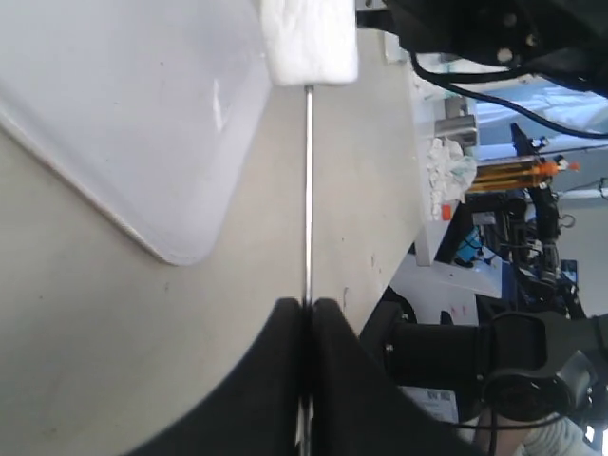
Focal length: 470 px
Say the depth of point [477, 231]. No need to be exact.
It's roughly 1.49 meters from the lens.
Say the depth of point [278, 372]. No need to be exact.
It's roughly 0.08 meters from the lens.
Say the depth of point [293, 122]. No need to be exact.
It's roughly 0.40 meters from the lens.
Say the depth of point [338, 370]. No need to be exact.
It's roughly 0.08 meters from the lens.
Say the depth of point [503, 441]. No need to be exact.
It's roughly 0.47 meters from the lens.
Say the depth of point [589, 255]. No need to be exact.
It's roughly 3.48 meters from the lens.
